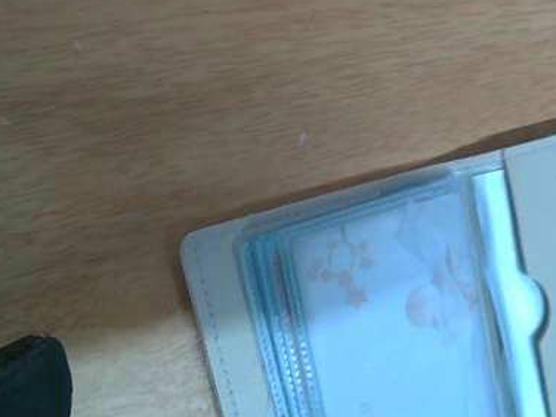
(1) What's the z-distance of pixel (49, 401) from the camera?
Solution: about 3.7 inches
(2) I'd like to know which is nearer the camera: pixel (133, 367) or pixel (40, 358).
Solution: pixel (40, 358)
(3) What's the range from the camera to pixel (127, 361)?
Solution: about 5.9 inches
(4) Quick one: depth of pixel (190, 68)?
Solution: about 5.8 inches
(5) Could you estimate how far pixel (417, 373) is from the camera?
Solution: about 6.4 inches
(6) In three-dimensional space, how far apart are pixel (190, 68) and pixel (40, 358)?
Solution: about 3.2 inches
